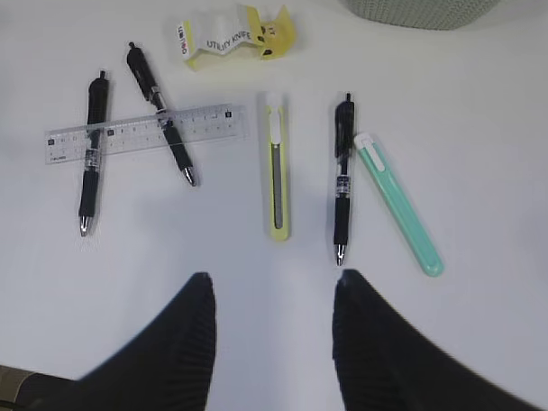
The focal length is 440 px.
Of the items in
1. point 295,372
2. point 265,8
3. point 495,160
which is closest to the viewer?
point 295,372

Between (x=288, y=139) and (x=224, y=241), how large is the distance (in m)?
0.102

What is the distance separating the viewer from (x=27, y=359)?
34.6 cm

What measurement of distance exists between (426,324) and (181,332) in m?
0.294

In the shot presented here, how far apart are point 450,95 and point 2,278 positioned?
0.400 meters

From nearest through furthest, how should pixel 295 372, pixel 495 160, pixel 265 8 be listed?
1. pixel 295 372
2. pixel 495 160
3. pixel 265 8

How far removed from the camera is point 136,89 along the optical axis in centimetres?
39.1

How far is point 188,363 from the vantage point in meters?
0.089

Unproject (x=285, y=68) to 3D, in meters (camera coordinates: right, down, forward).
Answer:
(0.010, -0.122, 0.391)

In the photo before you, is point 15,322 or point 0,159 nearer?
point 15,322

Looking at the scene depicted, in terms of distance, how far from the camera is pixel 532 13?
1.290 ft

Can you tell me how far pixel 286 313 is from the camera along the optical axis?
1.135 feet

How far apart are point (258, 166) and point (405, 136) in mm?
127

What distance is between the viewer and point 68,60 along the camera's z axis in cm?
40.0

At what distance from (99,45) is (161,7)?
67mm

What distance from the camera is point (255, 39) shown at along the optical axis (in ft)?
1.204

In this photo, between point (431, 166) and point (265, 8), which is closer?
point (431, 166)

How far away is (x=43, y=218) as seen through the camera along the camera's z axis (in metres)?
0.369

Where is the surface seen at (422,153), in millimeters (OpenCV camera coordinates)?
(124, -43, 369)

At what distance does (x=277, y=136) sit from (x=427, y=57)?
15.3 centimetres

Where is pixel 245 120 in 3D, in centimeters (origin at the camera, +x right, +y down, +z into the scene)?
(-2.5, -7.4, 38.1)

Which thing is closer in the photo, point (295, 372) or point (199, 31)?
point (295, 372)

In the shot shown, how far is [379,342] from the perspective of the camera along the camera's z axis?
83 mm
